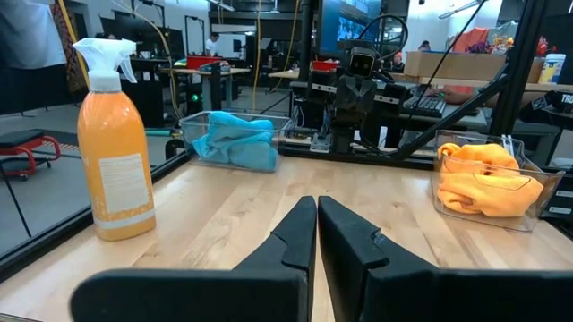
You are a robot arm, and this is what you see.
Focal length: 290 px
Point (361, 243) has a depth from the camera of 0.07 m.
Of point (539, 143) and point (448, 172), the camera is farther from point (539, 143).
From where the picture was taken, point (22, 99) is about 4.40 m away.
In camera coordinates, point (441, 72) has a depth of 2.14 m.
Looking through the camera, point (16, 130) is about 3.85 m away.
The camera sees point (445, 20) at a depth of 3.86 m.
